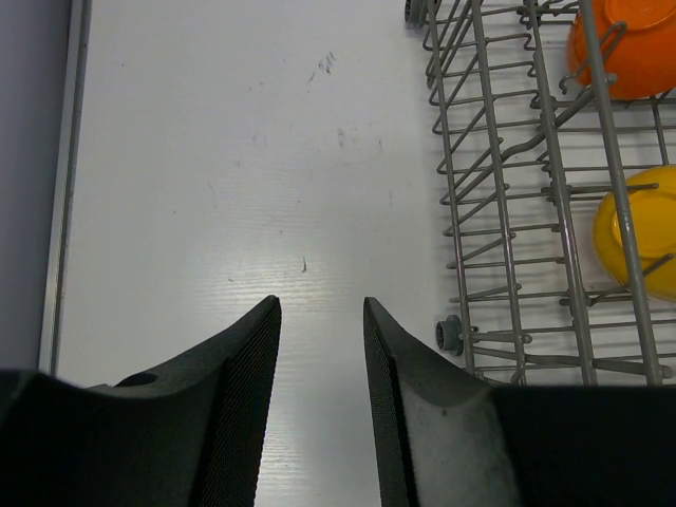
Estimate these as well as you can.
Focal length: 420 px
Operator: Is the yellow bowl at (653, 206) leftward or rightward of the gripper? Tell me briefly.
Robot: Hmm, right.
Operator: Left or right of the gripper: the rack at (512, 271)? Tell me briefly.
Robot: Going by the photo, right.
Operator: Would the gripper still be short of the yellow bowl after advancing 20 centimetres in the direction it points?
Robot: Nope.
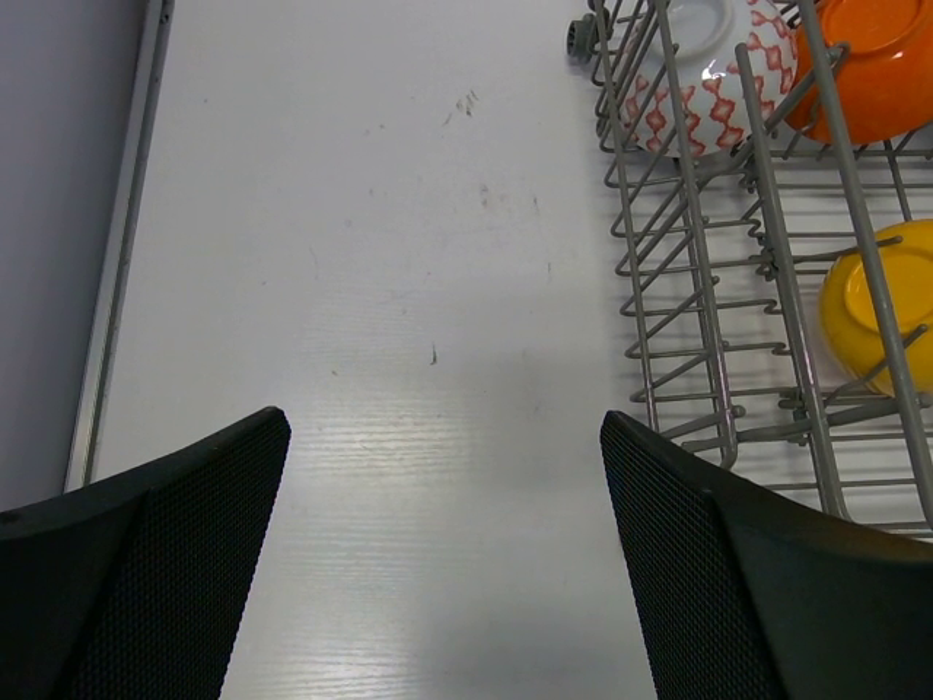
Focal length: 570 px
Operator: Is the yellow bowl at (847, 309) leftward or rightward of the gripper? Tell me briefly.
Robot: Hmm, right.
Operator: Left or right of the gripper: the red-and-white patterned bowl at (707, 28)? Tell me briefly.
Robot: Going by the photo, right.
Operator: Would the gripper still be short of the orange bowl at (885, 76) after advancing 20 centimetres in the direction it points?
Robot: Yep.
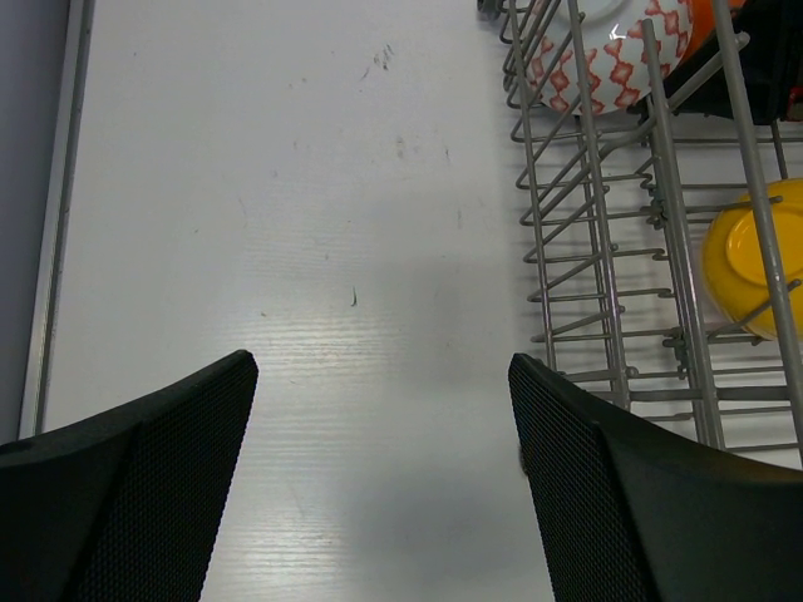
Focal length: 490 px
Operator: Is the rack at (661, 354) leftward or rightward of the gripper? Tell me briefly.
Robot: Hmm, right.
Operator: Left or right of the gripper: the red-and-white patterned bowl at (611, 25)? Tell me briefly.
Robot: Going by the photo, right.
Operator: Would the gripper still be short of the yellow bowl at (732, 253) after advancing 6 centimetres in the direction it points?
Robot: Yep.
